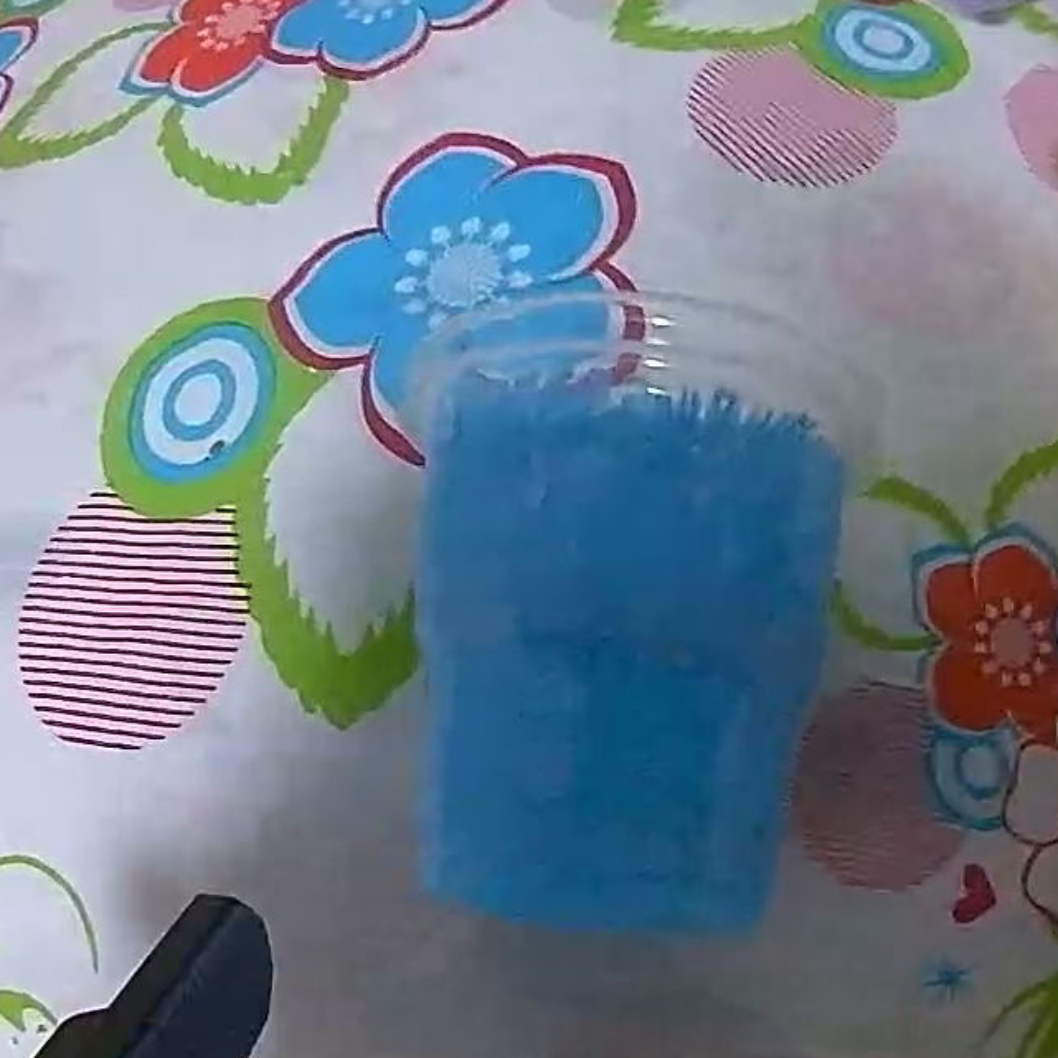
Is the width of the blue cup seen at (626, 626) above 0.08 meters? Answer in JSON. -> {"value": false}
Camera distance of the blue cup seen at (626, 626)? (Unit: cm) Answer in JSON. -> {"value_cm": 13.0}
